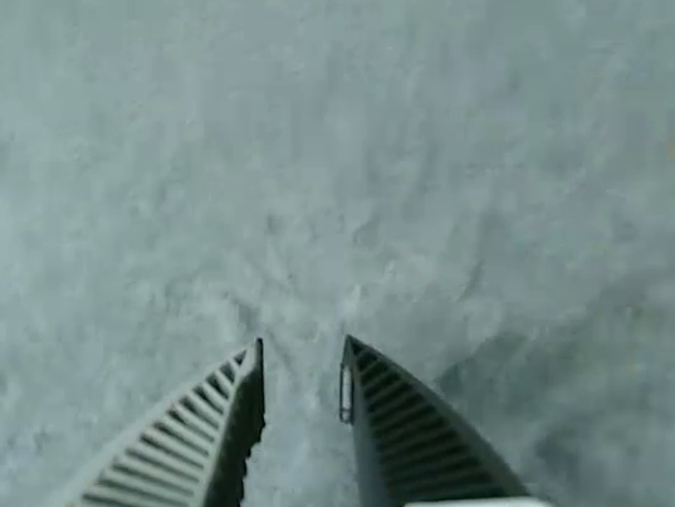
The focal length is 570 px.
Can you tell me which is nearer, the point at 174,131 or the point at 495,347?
the point at 495,347

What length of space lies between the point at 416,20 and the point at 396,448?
0.809 ft

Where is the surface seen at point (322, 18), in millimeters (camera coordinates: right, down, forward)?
(-8, -122, 298)

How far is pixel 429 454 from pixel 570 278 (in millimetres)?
139

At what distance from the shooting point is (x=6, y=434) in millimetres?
198

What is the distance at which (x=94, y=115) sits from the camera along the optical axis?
0.28 meters

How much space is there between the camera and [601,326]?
20.0 cm

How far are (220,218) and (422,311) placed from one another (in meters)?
0.09

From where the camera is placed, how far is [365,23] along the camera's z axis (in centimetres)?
29.2

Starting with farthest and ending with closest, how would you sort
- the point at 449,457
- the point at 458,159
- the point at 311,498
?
1. the point at 458,159
2. the point at 311,498
3. the point at 449,457

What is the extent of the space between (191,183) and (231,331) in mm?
76

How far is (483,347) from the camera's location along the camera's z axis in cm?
19.9

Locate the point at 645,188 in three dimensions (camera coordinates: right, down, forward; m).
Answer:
(0.121, -0.026, 0.227)

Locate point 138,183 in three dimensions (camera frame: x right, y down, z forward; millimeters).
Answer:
(-89, -31, 252)

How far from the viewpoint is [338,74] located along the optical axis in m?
0.28

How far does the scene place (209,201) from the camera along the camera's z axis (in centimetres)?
24.3

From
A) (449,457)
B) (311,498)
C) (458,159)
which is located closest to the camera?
(449,457)

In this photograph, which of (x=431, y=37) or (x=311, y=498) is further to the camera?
(x=431, y=37)

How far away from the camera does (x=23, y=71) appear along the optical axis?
0.993 feet

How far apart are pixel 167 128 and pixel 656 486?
23.9cm

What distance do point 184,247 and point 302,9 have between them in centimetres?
15.2

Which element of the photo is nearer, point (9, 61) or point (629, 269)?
point (629, 269)

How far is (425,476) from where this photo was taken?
89 mm
